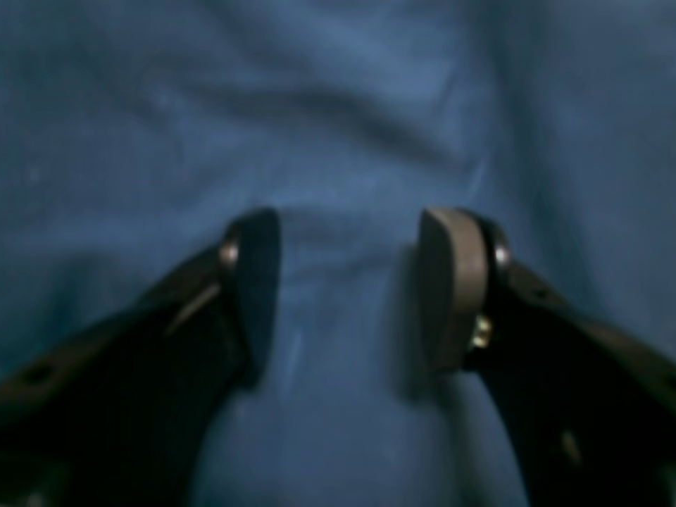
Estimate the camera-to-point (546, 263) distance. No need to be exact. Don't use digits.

one hundred thirty-six millimetres

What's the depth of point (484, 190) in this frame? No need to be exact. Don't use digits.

one hundred thirty-nine millimetres

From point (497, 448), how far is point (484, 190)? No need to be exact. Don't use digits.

eighty-eight millimetres

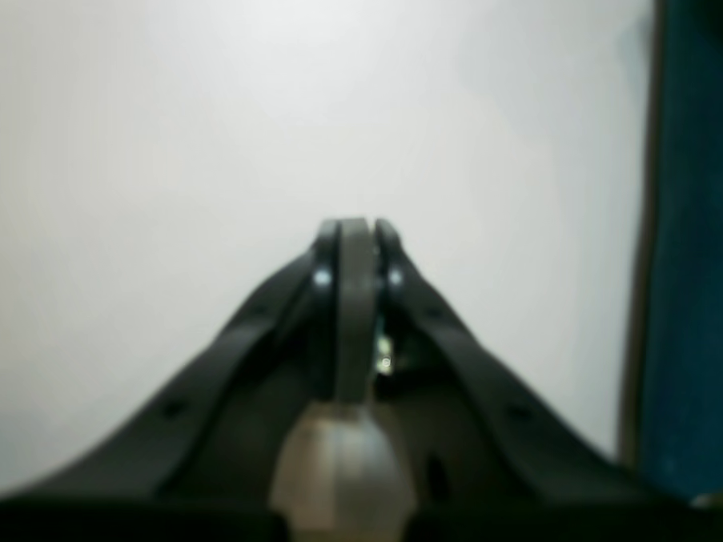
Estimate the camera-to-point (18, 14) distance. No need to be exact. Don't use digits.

one hundred five millimetres

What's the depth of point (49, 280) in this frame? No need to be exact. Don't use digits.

one hundred fifteen millimetres

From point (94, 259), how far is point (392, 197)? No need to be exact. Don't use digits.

eighty-three millimetres

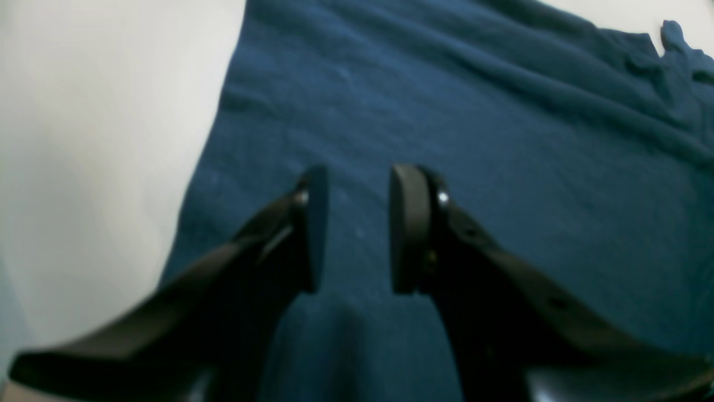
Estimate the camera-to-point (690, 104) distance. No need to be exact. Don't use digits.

two hundred eighty-three millimetres

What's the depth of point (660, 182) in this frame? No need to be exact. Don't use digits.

two hundred fifty-four millimetres

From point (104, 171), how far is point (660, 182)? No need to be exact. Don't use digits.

four hundred five millimetres

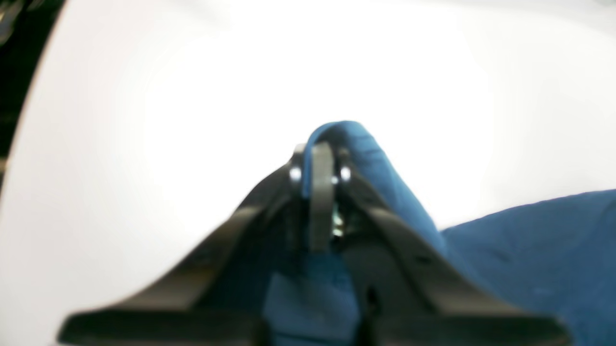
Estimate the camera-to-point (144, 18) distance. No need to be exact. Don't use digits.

two hundred ninety-seven millimetres

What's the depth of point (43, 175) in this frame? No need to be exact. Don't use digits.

two hundred forty millimetres

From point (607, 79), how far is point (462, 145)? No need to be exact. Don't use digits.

two hundred six millimetres

